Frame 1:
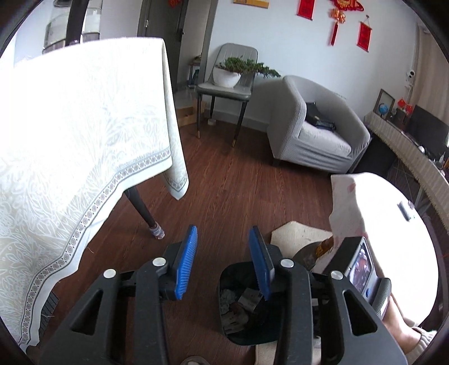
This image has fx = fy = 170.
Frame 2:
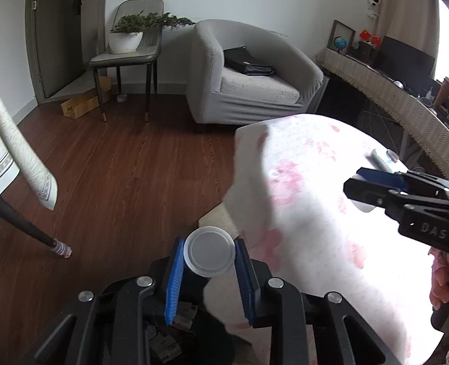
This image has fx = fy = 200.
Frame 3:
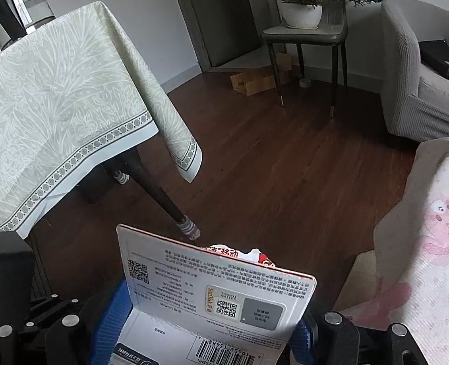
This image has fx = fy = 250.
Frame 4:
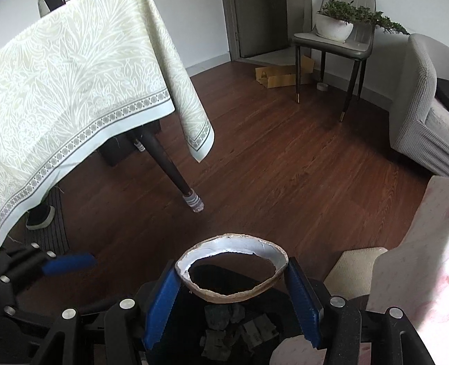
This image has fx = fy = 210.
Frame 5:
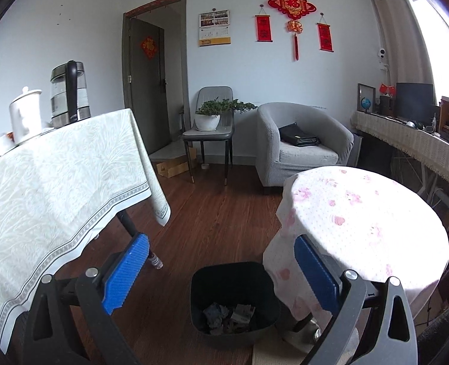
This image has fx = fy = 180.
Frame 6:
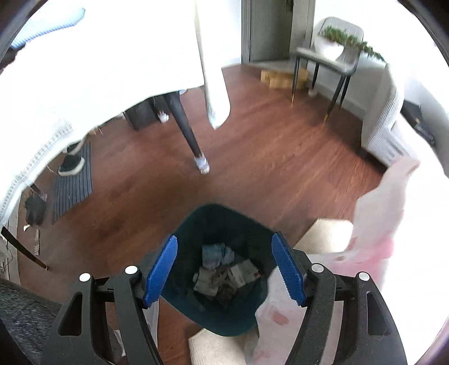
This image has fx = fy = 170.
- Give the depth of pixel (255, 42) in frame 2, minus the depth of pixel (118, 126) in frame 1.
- 92.2 centimeters
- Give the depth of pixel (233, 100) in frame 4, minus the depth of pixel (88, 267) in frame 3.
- 50.5 centimeters
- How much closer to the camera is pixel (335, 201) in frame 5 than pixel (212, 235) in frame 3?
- 43.0 centimeters
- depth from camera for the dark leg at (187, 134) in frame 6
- 59.4 centimeters
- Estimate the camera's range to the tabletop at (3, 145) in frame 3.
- 25.9 centimeters
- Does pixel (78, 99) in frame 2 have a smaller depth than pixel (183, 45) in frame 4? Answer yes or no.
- yes
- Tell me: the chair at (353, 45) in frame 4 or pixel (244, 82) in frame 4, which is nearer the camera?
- the chair at (353, 45) in frame 4
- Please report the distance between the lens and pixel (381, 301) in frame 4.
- 10.8 centimeters
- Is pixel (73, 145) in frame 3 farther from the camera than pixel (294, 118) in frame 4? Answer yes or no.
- no
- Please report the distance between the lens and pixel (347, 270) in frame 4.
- 51.6 centimeters
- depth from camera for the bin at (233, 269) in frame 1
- 41.9 centimeters
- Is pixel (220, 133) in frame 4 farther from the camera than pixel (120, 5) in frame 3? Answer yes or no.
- no
